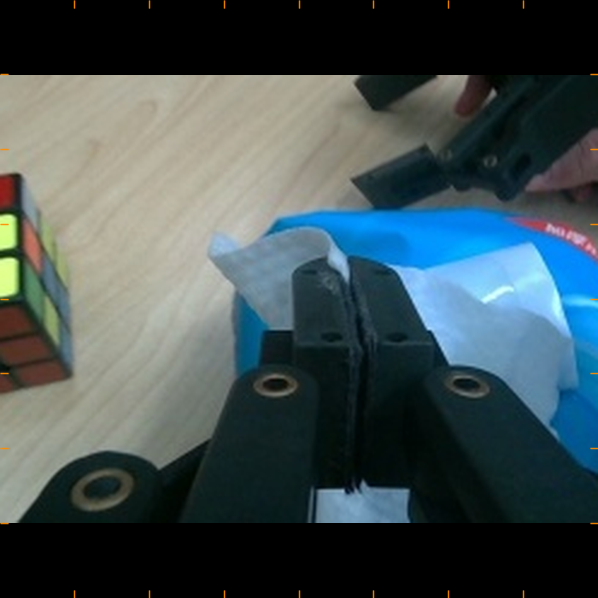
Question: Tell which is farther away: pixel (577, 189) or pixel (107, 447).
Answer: Pixel (577, 189)

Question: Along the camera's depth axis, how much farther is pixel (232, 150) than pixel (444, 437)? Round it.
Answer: 0.21 m

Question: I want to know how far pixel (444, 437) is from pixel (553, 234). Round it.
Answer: 0.12 m

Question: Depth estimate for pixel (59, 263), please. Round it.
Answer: 0.21 m

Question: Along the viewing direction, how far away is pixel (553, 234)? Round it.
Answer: 0.16 m

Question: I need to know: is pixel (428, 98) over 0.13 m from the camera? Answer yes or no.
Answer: Yes

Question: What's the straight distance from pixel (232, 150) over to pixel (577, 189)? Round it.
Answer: 0.18 m

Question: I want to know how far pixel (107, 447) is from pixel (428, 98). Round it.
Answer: 0.26 m

